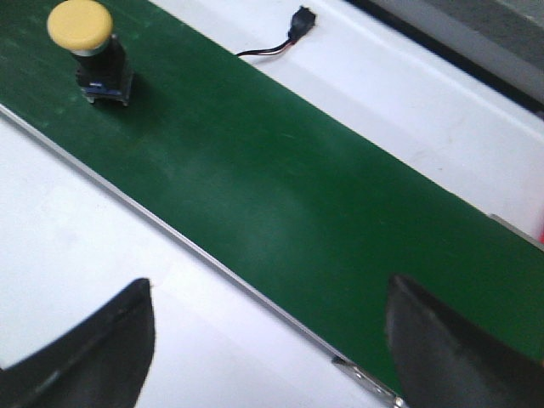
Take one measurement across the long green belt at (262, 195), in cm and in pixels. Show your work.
Physical size ≈ 14.1 cm
Edge pixels: (221, 261), (317, 109)
Size in the image = √((317 - 221)² + (261 - 109)²) = 180 px
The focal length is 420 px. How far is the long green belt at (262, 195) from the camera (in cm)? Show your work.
Depth = focal length × physical size / size in the image = 420 × 14.1 / 180 = 32.9 cm
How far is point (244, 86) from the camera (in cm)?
33.8
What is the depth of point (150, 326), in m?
0.110
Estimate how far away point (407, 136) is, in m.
0.416
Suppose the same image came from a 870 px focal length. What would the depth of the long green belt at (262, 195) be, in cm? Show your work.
Depth = focal length × physical size / size in the image = 870 × 14.1 / 180 = 68.2 cm
